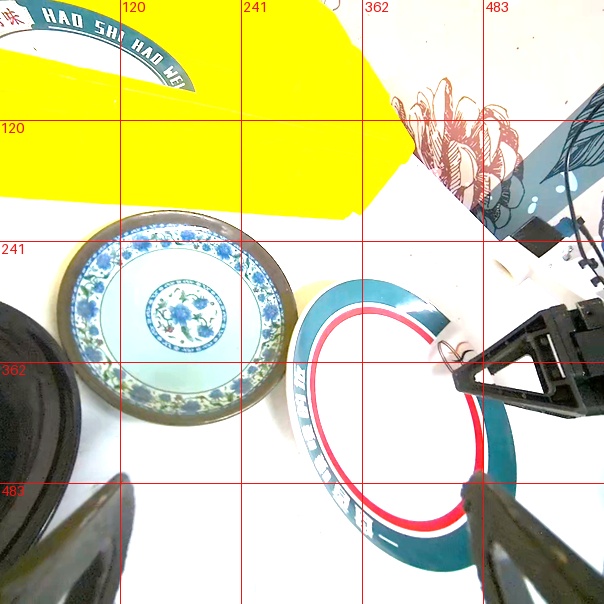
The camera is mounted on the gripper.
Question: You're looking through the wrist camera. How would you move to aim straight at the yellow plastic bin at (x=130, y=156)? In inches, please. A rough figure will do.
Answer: 4 inches to the left / 2 inches up.

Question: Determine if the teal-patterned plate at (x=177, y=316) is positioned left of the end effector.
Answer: Yes.

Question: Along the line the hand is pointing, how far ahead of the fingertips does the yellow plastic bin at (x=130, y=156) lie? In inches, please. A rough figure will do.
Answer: About 7 inches.

